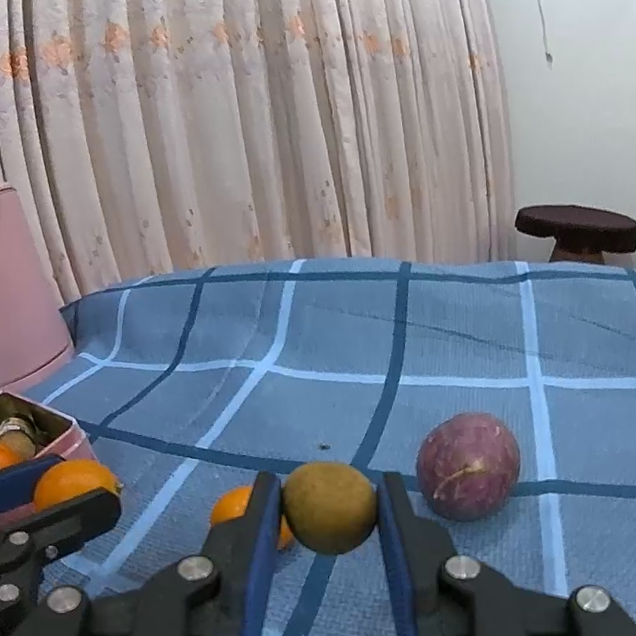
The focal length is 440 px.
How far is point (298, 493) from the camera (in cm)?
11.2
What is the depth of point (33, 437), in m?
0.285
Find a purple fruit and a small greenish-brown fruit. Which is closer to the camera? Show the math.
Purple fruit: at (470, 459), depth ≈ 17.6 cm
Small greenish-brown fruit: at (328, 498), depth ≈ 10.9 cm
Comparison: 10.9 < 17.6
Closer: small greenish-brown fruit
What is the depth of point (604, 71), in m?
1.494
